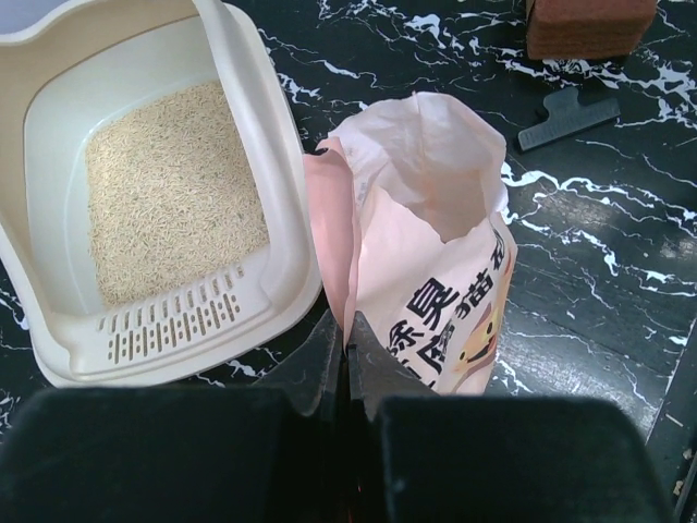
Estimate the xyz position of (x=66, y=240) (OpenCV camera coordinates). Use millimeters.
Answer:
(-300, -27, 446)

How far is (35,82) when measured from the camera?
42.7 centimetres

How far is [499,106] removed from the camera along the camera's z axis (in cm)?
43.7

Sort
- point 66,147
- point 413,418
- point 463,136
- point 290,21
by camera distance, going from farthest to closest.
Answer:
point 290,21 > point 66,147 > point 463,136 > point 413,418

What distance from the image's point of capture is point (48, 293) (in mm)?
376

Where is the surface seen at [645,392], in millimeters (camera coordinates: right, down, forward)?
(247, 106, 351)

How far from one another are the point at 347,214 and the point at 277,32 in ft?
1.565

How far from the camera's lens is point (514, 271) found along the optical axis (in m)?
0.394

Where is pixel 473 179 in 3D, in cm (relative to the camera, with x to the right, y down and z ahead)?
(6.1, -4.2, 20.9)

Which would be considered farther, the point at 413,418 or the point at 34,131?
the point at 34,131

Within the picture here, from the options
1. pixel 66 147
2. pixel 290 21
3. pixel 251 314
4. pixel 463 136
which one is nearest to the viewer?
pixel 463 136

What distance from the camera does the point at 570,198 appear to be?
40.1 centimetres

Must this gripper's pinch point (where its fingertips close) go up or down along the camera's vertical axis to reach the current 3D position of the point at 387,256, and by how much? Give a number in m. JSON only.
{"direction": "up", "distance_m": 0.023}

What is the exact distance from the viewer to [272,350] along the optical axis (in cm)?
41.8

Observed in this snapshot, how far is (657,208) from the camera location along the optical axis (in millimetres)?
385

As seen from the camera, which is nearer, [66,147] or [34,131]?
[34,131]

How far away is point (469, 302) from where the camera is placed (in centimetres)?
21.4

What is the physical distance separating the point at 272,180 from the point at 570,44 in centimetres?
32.5

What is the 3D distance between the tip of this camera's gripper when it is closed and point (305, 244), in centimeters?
19.7

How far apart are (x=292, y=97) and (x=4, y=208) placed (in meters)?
0.301

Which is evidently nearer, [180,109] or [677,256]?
[677,256]

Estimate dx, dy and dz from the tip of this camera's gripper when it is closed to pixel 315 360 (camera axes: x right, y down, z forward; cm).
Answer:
(-0.6, 0.2, -5.3)

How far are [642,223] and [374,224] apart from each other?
1.129 feet

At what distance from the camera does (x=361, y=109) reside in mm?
466

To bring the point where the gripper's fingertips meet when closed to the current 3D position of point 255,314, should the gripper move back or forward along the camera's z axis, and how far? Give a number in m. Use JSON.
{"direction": "forward", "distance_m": 0.182}

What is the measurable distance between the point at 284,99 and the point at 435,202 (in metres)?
0.237

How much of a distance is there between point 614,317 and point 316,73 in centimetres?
39.9
